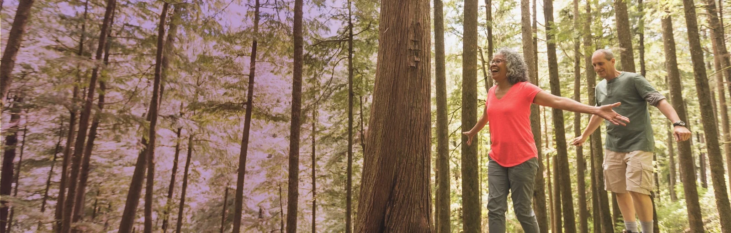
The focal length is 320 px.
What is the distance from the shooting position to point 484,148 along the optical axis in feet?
38.2

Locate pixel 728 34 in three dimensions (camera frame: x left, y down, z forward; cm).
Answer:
(-831, -187, 728)

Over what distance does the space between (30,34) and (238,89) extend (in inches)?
102

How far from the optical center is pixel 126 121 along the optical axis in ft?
13.3

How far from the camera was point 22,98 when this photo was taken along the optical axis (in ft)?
10.8

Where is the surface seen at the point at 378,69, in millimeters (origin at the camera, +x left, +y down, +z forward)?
(-94, -353, 2373)

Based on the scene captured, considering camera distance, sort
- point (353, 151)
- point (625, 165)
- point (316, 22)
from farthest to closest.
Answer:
point (353, 151)
point (316, 22)
point (625, 165)

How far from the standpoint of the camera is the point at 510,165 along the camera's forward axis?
7.02ft

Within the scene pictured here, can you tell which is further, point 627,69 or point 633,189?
point 627,69

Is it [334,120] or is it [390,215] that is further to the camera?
[334,120]

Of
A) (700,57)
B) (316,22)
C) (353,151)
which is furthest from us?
(353,151)

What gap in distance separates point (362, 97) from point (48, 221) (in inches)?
241

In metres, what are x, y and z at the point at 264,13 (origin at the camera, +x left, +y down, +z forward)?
(1.87, -1.91, 5.89)

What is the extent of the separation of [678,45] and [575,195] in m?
7.49

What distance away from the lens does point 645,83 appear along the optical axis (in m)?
2.48

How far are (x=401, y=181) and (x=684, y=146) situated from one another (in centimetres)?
530

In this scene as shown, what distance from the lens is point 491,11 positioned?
917 cm

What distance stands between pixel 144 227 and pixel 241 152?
5.48ft

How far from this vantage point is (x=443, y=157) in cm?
542

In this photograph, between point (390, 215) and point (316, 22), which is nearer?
point (390, 215)

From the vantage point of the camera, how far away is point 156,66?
4.41 meters

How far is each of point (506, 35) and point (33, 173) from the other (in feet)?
30.8

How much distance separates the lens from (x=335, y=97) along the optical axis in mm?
7598
